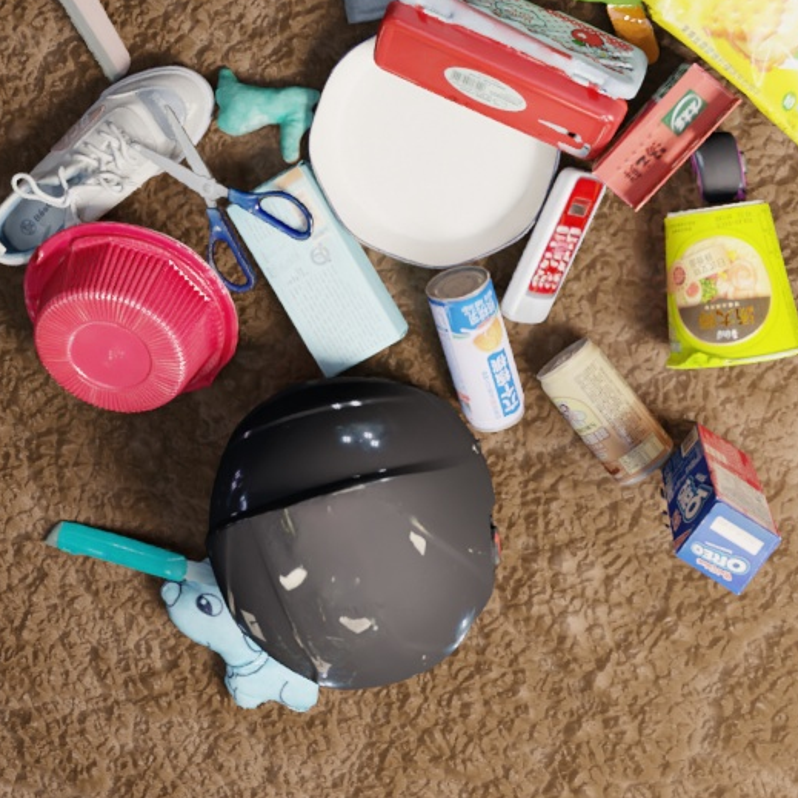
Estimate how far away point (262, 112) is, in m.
1.175
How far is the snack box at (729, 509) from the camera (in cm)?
109.0
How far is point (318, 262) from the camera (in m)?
1.175
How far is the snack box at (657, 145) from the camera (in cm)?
109.4
